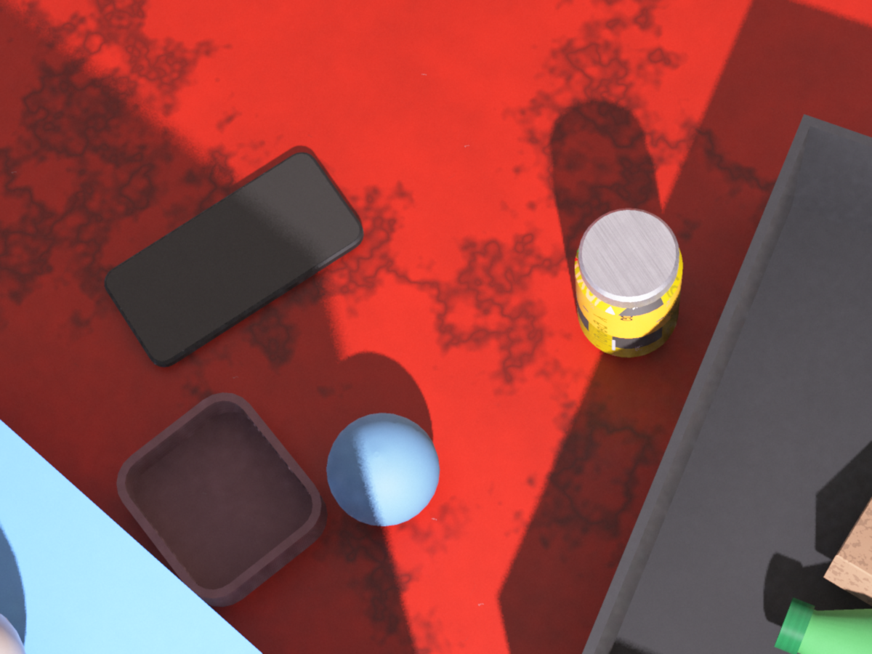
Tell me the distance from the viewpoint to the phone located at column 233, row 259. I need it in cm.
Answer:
Roughly 121.2 centimeters.
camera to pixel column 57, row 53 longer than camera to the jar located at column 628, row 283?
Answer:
Yes.
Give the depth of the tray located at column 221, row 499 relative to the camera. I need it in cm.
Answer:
Roughly 116.6 centimeters.
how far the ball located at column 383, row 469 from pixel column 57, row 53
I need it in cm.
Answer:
Roughly 39.2 centimeters.
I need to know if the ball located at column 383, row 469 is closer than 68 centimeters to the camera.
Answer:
No.
